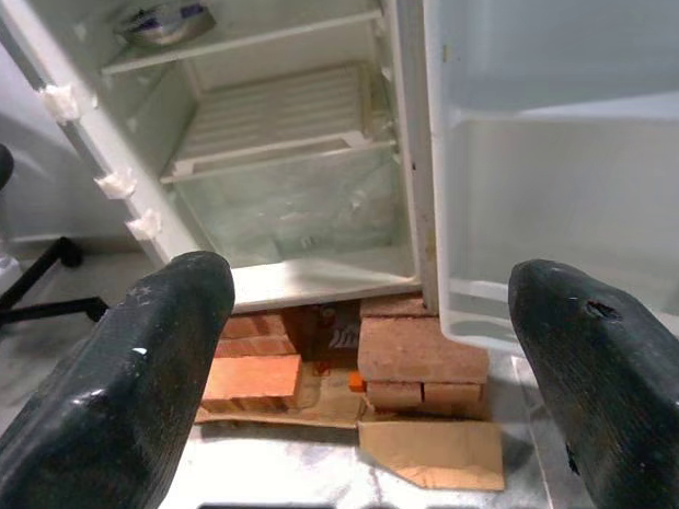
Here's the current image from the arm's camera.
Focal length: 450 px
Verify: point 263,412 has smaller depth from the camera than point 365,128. Nope
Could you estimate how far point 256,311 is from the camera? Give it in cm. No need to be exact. About 84 cm from the camera.
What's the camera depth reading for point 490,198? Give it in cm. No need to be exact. That's 53 cm.
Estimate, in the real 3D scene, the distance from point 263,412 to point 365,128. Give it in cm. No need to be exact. I get 59 cm.
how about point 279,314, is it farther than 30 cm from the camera Yep
